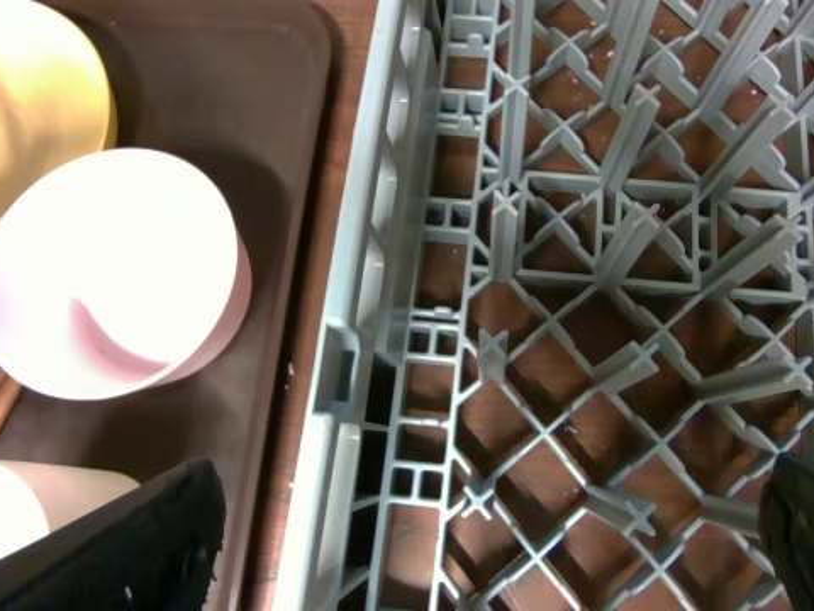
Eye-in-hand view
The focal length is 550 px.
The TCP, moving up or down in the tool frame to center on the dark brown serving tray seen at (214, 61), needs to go 66 millimeters up.
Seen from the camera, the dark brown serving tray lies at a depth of 331 millimeters.
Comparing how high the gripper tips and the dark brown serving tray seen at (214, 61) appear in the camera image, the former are lower.
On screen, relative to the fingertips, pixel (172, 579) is lower.
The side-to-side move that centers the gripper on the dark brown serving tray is 165 millimeters left.
